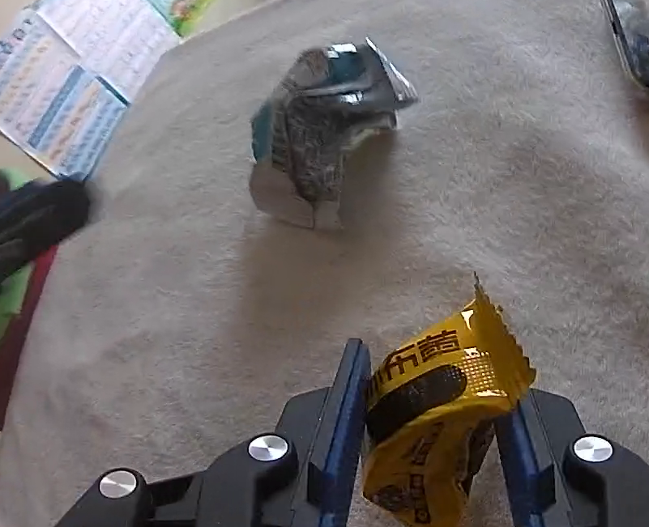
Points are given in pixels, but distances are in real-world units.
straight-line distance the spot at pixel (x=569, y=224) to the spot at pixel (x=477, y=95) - 0.076 meters
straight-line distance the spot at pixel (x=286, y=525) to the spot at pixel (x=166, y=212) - 0.241 meters
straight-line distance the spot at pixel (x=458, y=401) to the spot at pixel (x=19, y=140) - 1.674 meters
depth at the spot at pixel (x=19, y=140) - 1.351 meters
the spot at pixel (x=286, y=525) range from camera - 0.070 meters
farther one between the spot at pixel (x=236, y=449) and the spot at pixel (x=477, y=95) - the spot at pixel (x=477, y=95)
